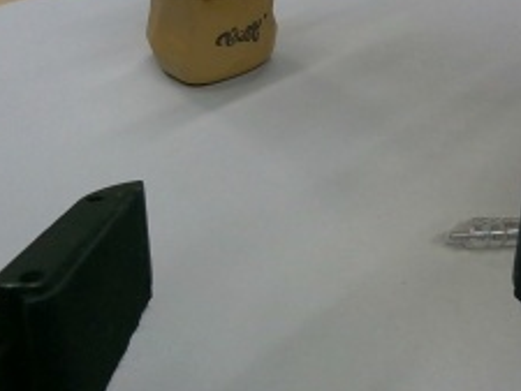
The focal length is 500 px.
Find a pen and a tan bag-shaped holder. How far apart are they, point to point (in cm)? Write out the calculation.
Pen: pixel (482, 232), depth ≈ 24.7 cm
Tan bag-shaped holder: pixel (209, 19), depth ≈ 29.2 cm
Offset across the image ≈ 18.5 cm
Depth offset = 29.2 − 24.7 = 4.5 cm
Total distance = √(offset across the image² + depth offset²) = √(18.5² + 4.5²) = 19.0 cm
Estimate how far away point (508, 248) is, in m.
0.246
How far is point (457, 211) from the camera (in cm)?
26.1
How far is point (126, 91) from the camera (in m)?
0.313
